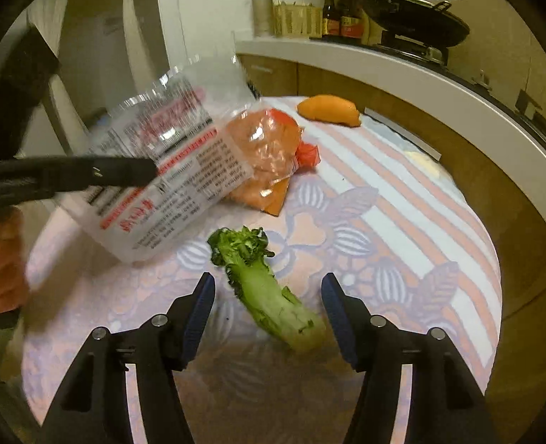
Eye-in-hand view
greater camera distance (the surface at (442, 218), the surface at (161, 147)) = the surface at (442, 218)
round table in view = yep
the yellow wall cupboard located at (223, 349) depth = no yellow wall cupboard in view
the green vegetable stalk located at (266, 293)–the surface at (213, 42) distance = 83.0 cm
